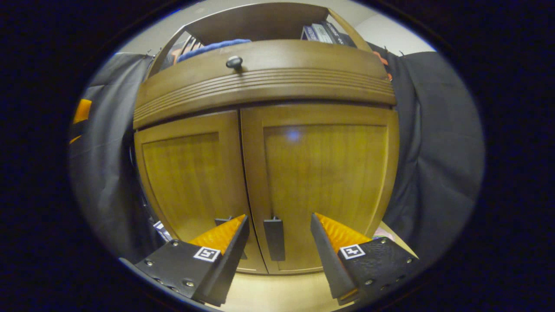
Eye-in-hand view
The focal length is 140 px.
The point at (x=198, y=122) is how far from the camera?
Answer:
173 millimetres.
In terms of distance from the camera, does the point at (x=314, y=253) exceed the point at (x=193, y=133)?
Answer:
Yes.
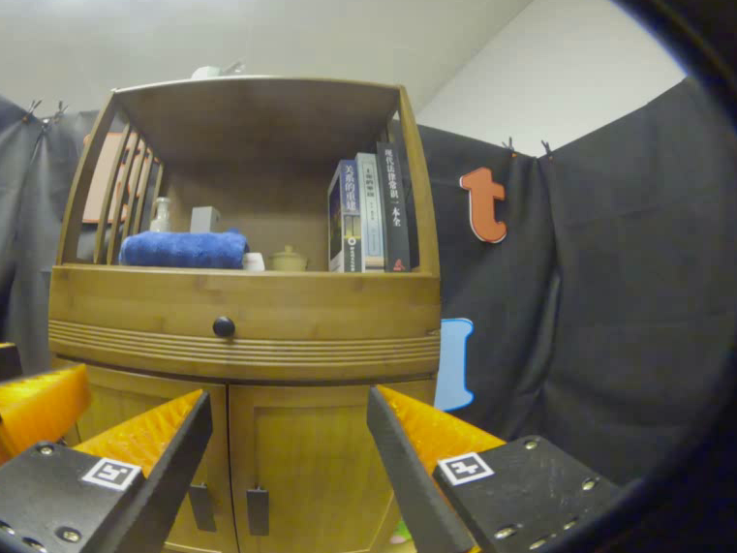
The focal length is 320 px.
The point at (x=448, y=279) is how far from the camera?
Answer:
1126 millimetres.
In terms of distance from the camera, does the point at (x=320, y=150) exceed the point at (x=234, y=262)?
Answer:
Yes.
